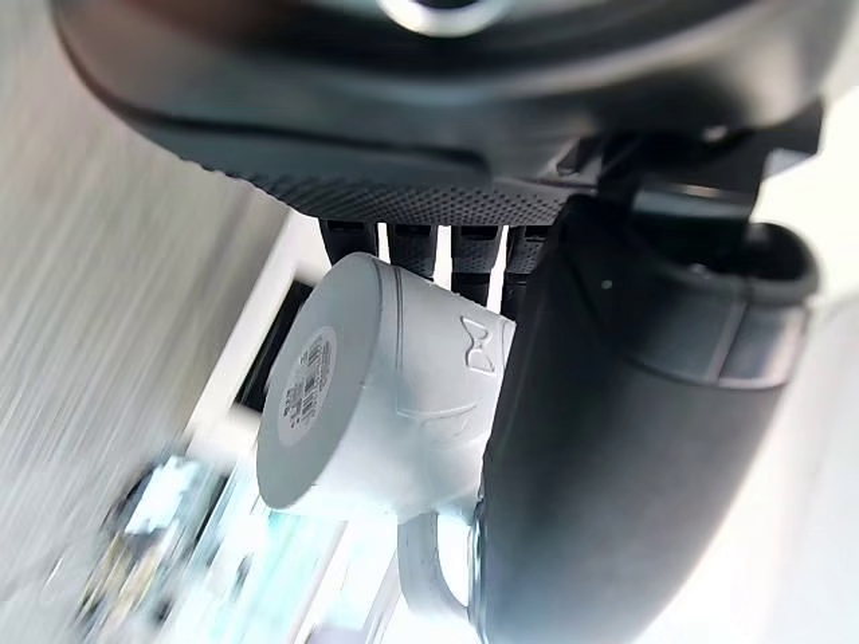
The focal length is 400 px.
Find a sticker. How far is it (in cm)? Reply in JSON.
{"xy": [312, 374], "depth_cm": 11.0}
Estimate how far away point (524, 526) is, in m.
0.061
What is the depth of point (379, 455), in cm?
9.1
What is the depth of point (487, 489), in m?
0.070
